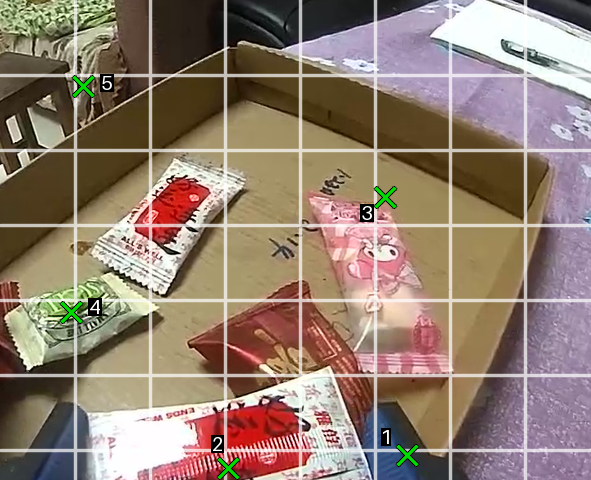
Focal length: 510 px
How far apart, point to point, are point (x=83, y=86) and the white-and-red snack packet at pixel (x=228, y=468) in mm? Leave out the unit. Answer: 1624
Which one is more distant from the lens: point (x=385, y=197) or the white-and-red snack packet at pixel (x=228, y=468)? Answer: point (x=385, y=197)
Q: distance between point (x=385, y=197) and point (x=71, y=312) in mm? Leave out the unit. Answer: 160
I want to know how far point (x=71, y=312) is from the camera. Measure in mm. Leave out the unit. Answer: 173
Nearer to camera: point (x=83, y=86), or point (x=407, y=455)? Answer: point (x=407, y=455)
